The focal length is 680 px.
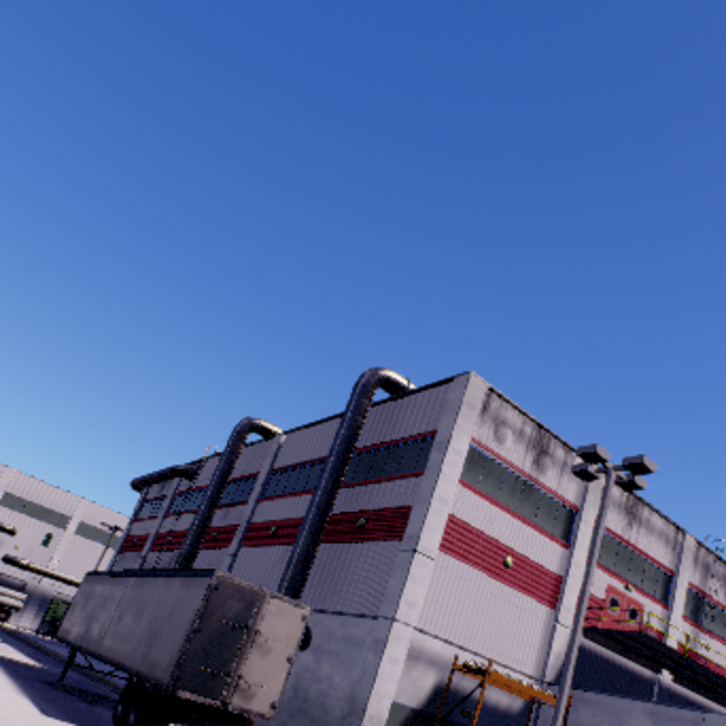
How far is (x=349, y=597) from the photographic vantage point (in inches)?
996

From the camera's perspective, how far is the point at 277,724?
24.5 m

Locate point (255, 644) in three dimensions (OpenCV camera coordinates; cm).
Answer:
(-253, 679, 1557)

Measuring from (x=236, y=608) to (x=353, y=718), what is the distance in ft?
28.1

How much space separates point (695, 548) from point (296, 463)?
71.1 feet

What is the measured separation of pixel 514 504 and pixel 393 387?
26.0ft

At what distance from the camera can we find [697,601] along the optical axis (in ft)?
106

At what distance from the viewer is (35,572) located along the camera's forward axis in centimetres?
7407

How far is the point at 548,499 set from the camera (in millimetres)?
27940

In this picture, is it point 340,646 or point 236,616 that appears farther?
point 340,646

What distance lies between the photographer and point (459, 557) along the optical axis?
2444 centimetres

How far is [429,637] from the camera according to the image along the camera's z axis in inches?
899

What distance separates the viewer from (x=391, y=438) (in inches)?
1156

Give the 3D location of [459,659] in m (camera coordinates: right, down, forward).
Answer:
(3.57, 11.04, 23.31)

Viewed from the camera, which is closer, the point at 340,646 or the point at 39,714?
the point at 39,714

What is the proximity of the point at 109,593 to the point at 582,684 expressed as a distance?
63.1 feet

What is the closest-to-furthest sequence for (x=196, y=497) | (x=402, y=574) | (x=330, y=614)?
(x=402, y=574), (x=330, y=614), (x=196, y=497)

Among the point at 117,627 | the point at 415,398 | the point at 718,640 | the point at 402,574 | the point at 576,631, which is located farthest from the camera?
the point at 718,640

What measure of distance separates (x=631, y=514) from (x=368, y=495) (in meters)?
13.0

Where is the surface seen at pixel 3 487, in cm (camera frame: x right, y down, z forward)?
(-3797, 1424, 7597)

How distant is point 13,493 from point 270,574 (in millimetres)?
55715

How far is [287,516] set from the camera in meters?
33.6

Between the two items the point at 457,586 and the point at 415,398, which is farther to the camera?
the point at 415,398
